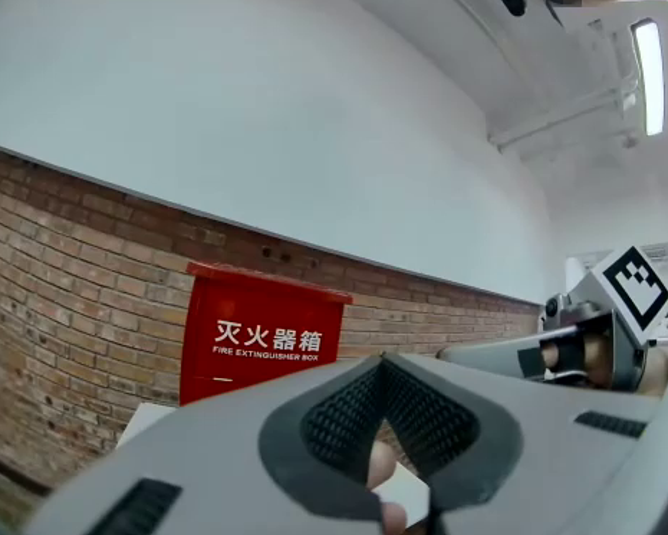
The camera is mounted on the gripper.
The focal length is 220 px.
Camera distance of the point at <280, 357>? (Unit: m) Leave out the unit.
0.464
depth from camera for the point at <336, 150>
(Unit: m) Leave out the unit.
0.828
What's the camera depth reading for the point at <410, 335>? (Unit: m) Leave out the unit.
1.113
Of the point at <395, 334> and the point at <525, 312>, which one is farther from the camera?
point at <525, 312>
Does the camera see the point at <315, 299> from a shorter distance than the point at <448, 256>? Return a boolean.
True
